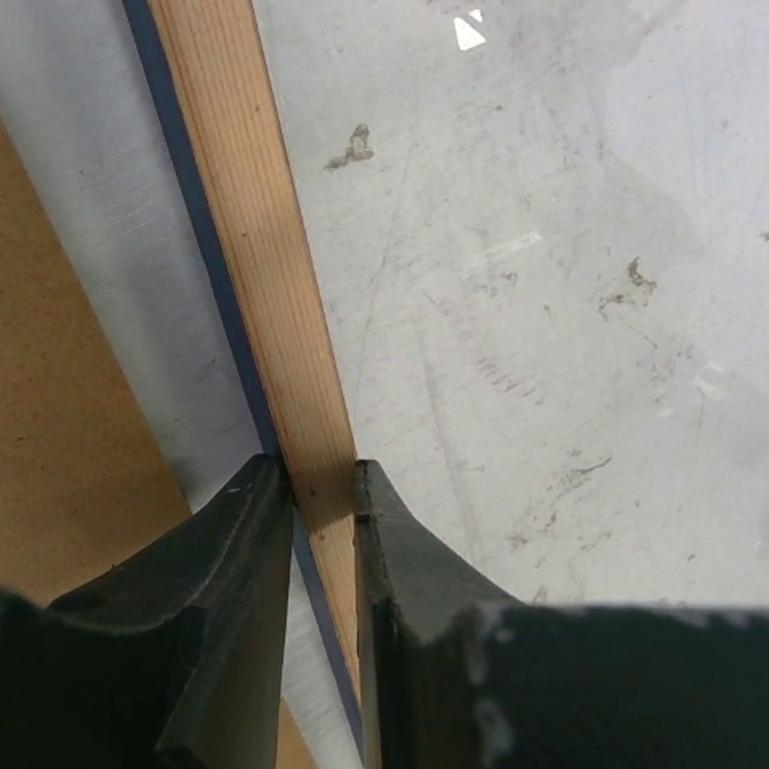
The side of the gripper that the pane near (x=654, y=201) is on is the right.
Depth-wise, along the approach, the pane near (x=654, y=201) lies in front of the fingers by 3 in.
